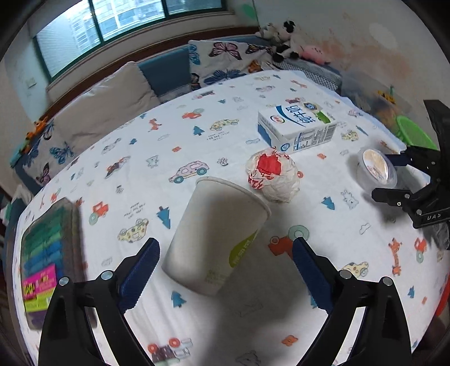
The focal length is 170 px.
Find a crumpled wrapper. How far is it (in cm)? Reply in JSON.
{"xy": [271, 177], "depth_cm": 16.0}
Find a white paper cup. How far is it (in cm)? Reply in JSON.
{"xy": [216, 236], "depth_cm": 11.9}
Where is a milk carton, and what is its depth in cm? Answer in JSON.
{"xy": [296, 128], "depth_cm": 19.4}
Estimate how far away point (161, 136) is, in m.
0.286
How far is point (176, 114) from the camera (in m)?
0.324
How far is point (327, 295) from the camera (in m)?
0.058
